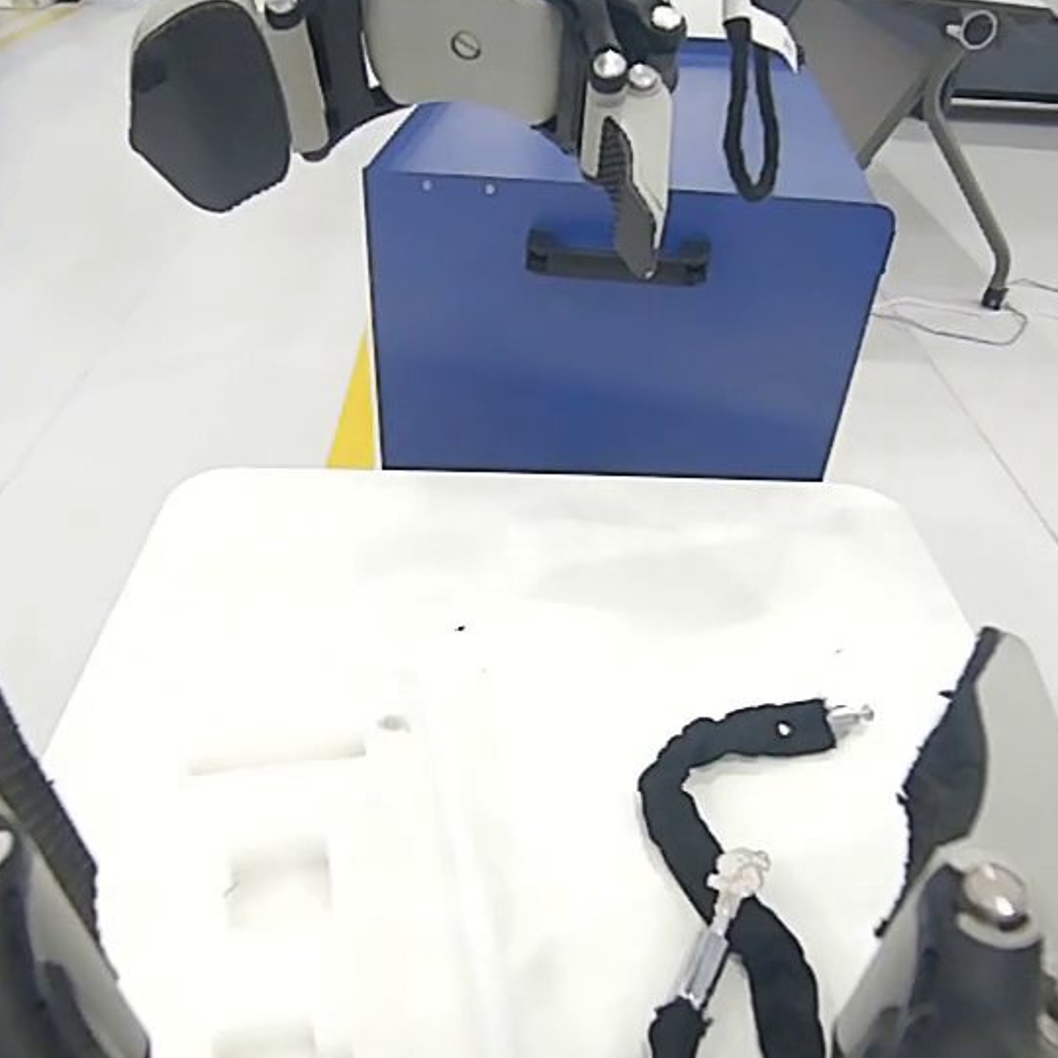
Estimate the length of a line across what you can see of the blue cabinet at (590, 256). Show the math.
Actual size ≈ 40.9 cm
Edges: (367, 251), (886, 263)
Size in pixels = sqrt((886 - 367)^2 + (263 - 251)^2) = 519 px
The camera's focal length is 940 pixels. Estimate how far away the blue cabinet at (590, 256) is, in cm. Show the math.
Distance from the camera = focal length * actual size / size in pixels = 940 * 40.9 / 519 = 74.1 cm
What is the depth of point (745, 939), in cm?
45.0
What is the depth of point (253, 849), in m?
0.470
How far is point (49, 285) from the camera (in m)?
2.483
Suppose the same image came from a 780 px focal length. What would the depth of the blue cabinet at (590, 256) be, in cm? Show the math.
Distance from the camera = focal length * actual size / size in pixels = 780 * 40.9 / 519 = 61.5 cm
